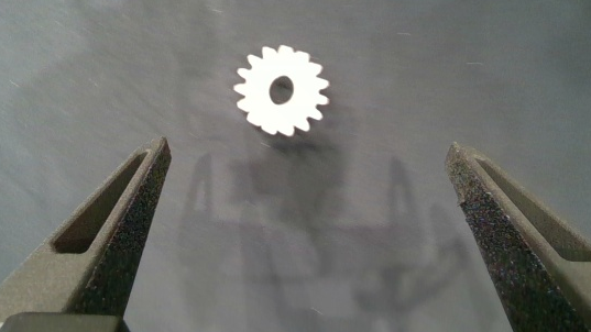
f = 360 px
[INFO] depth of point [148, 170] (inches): 4.0
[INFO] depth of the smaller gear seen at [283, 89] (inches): 7.2
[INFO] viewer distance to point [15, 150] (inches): 7.3
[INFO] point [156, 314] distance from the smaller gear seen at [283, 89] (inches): 5.5
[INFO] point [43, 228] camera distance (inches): 7.3
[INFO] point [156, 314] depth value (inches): 7.6
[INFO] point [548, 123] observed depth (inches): 8.3
